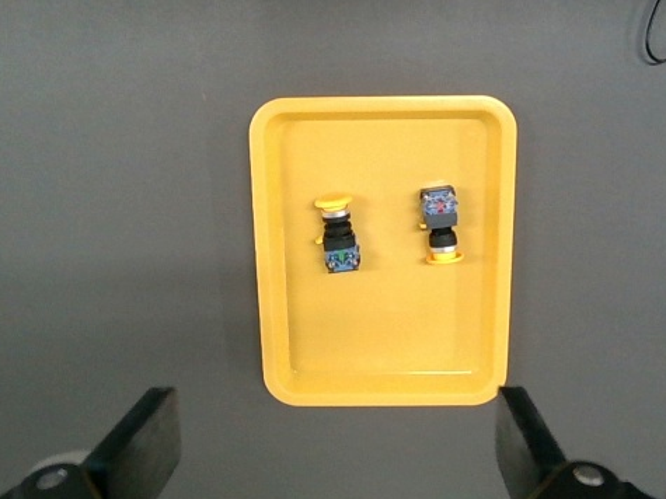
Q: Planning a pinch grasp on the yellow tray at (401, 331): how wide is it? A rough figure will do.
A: 0.27 m
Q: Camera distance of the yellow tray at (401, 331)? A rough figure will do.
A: 0.61 m
